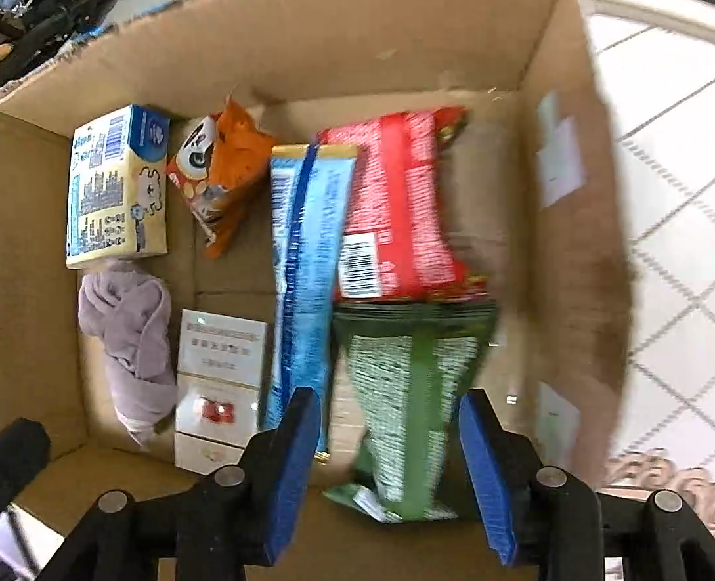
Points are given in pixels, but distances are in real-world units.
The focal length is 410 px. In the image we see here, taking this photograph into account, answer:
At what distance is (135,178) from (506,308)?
0.749 feet

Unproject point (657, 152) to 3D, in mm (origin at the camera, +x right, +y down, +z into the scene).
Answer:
(189, -90, 195)

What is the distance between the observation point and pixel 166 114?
23.4cm

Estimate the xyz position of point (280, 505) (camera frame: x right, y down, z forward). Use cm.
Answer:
(-1.6, 4.4, 7.4)

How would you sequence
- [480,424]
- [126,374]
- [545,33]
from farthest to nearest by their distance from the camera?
[126,374]
[545,33]
[480,424]

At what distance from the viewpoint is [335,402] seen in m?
0.230

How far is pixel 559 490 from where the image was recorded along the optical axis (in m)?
0.065

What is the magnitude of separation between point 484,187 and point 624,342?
0.432 ft

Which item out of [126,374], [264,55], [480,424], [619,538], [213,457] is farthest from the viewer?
[213,457]

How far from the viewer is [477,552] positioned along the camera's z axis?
0.158m

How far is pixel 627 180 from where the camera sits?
0.200m

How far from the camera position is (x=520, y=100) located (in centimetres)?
20.0

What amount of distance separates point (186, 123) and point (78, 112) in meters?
0.082

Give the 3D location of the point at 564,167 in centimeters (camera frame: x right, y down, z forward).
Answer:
(8.4, -5.1, 14.5)

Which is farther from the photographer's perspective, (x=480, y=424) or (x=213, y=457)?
(x=213, y=457)

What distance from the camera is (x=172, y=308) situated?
0.247 meters

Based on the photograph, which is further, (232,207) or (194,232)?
(194,232)

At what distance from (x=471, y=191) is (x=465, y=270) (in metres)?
0.053

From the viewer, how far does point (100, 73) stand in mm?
168

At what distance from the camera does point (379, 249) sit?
193mm

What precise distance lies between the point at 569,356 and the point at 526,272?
0.073 m

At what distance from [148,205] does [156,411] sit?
0.408 feet

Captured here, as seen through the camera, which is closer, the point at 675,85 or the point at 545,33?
the point at 545,33
